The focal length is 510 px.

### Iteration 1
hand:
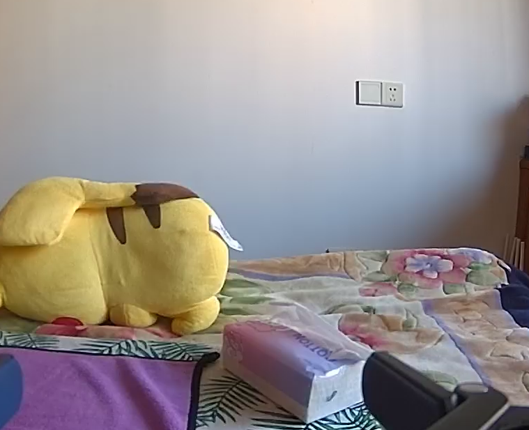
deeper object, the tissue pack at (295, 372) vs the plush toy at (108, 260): plush toy
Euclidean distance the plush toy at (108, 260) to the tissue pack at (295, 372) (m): 0.4
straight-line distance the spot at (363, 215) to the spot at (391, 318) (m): 1.0
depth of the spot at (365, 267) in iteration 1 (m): 1.0
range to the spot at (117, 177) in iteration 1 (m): 1.7

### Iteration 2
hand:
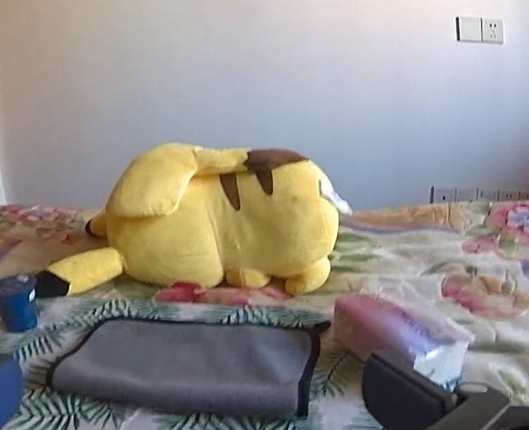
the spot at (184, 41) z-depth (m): 1.7
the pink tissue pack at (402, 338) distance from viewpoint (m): 0.5
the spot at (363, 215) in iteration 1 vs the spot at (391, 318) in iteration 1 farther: spot at (363, 215) in iteration 1
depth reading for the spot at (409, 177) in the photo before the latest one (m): 1.8
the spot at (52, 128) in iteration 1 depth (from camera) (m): 1.7
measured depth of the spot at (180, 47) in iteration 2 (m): 1.7
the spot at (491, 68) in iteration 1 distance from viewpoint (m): 1.7
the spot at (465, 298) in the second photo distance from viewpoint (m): 0.7
